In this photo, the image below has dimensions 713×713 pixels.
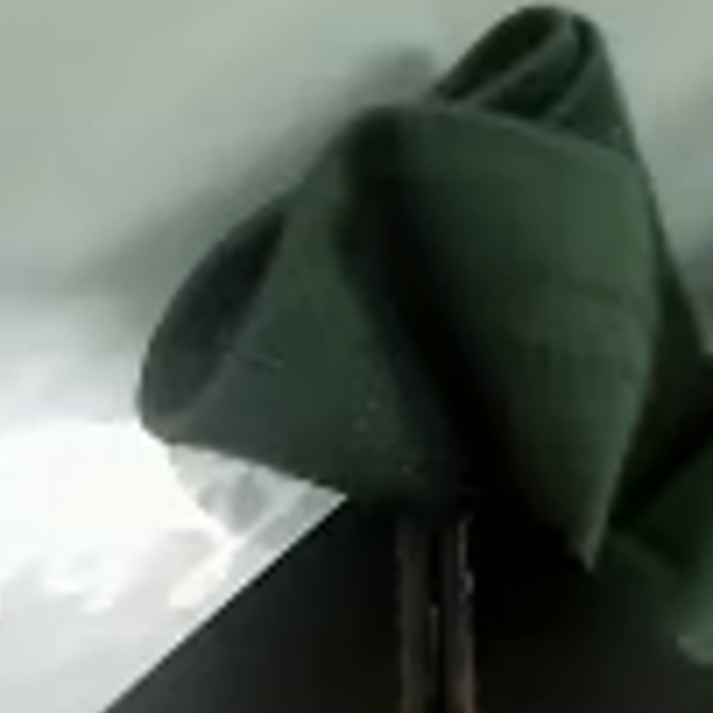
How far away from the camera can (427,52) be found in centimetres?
18.1

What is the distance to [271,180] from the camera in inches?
6.97

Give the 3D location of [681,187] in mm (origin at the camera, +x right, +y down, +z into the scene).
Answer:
(41, -22, 214)

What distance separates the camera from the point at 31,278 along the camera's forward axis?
16.6 cm

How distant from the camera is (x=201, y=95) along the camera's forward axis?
0.17 metres

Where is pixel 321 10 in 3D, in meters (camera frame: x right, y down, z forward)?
(-0.004, -0.035, 0.170)

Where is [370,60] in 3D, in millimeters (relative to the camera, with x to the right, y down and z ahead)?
(1, -31, 177)

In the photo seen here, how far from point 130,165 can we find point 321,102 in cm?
2.2

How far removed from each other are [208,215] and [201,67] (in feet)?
0.05

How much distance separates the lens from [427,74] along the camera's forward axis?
7.16 inches

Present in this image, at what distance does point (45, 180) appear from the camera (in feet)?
0.53

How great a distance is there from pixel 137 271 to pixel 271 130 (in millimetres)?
20

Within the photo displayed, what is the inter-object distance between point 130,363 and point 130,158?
0.02m

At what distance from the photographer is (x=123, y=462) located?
0.18 metres

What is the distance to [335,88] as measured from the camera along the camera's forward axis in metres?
0.18

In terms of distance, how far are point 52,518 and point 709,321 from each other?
0.319ft

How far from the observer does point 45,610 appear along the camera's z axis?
18.7cm

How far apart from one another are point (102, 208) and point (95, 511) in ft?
0.12
